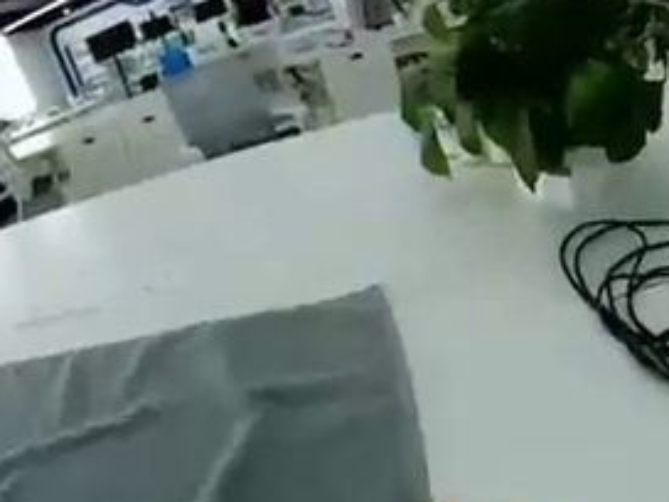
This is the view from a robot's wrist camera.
<question>Depth to the point at (239, 141), please.</question>
<answer>252.6 centimetres</answer>
<question>Depth to the point at (237, 65), please.</question>
<answer>254.2 centimetres</answer>
<question>Depth to the point at (293, 99), please.</question>
<answer>267.8 centimetres</answer>
<question>Depth to the point at (116, 308), please.</question>
<answer>63.3 centimetres</answer>
<question>Depth to the point at (151, 279), please.</question>
<answer>69.3 centimetres</answer>
<question>Depth to the point at (106, 207), please.</question>
<answer>107.6 centimetres</answer>
